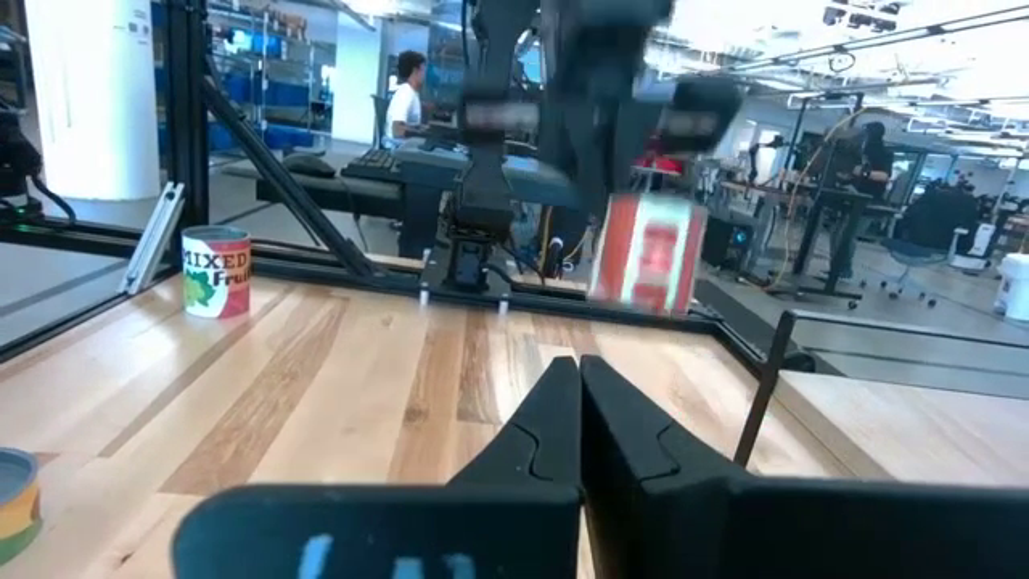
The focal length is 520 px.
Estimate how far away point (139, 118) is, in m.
3.31
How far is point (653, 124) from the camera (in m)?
0.34
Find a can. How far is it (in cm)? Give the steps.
Position in the image: (216, 243)
Edge pixels: (216, 225), (216, 317)
Size in pixels = 317 - 225 = 92 px
Real size ≈ 10.1 cm
Distance from the camera = focal length × real size / size in pixels = 520 × 10.1 / 92 = 57.1 cm
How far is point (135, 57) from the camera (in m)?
3.23
